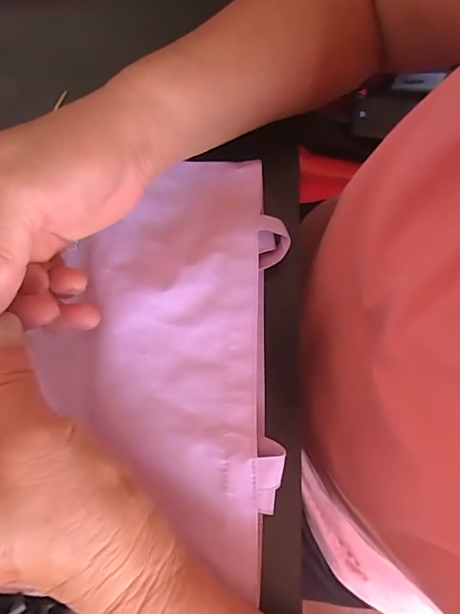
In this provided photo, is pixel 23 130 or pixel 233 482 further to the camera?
pixel 233 482

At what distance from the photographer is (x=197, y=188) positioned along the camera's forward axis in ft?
0.989

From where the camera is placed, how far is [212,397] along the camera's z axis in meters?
0.258

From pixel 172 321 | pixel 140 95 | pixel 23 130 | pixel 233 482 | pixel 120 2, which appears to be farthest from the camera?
pixel 120 2

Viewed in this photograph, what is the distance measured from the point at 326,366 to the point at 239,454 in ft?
0.308

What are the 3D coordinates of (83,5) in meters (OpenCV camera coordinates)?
(-0.133, -0.273, 0.388)

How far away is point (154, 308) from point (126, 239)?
0.052m

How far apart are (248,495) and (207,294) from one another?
0.110 metres

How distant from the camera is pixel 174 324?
26.6cm

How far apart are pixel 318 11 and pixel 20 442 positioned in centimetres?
27.2

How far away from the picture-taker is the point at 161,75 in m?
0.224

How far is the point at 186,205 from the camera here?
0.296 meters

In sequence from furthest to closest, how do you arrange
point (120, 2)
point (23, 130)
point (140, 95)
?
point (120, 2) → point (140, 95) → point (23, 130)

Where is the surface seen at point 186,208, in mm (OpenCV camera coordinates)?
(-29, -66, 294)

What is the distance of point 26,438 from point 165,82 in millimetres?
176

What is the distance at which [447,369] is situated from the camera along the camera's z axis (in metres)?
0.210

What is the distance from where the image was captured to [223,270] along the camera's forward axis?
269mm

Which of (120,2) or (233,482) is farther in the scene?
(120,2)

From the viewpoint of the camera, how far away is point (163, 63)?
0.752 feet

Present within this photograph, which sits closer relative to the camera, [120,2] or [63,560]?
[63,560]

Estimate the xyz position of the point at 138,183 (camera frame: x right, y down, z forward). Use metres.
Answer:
(-0.049, -0.067, 0.239)

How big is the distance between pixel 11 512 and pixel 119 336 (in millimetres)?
116

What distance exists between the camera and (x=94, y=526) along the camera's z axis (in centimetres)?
17.3
